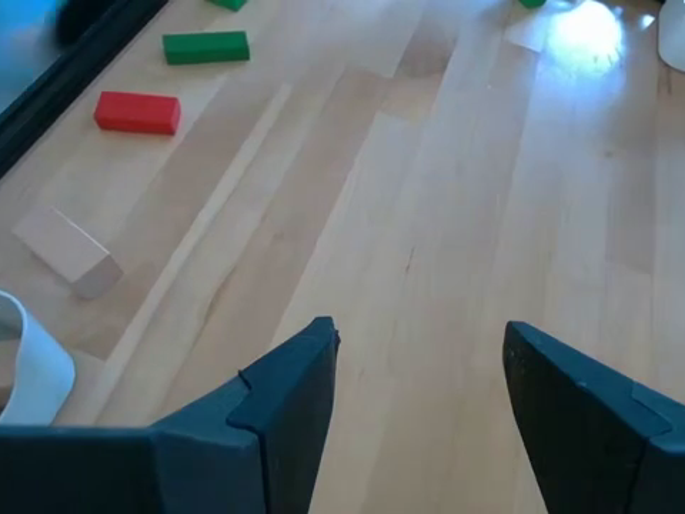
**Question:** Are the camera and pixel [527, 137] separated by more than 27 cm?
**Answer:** Yep

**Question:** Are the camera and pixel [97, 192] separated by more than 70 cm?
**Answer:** Nope

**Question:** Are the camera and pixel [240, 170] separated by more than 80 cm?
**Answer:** Nope

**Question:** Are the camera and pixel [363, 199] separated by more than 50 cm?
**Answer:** Nope

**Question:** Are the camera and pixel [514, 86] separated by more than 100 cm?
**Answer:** Nope

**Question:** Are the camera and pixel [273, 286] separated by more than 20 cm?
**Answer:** Yep

